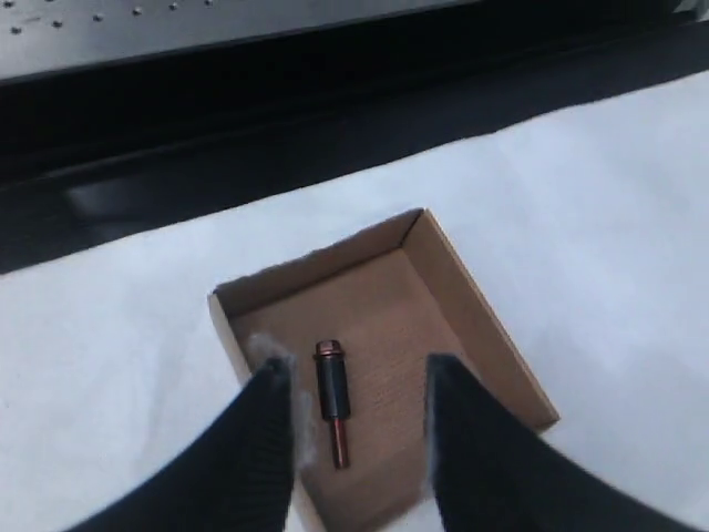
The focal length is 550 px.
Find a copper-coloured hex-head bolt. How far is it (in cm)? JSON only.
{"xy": [328, 355], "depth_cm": 34.6}
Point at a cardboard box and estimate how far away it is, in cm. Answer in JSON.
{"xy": [390, 290], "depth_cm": 38.5}
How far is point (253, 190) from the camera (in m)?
0.406
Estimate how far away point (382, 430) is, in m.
0.342
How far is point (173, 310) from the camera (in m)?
0.352
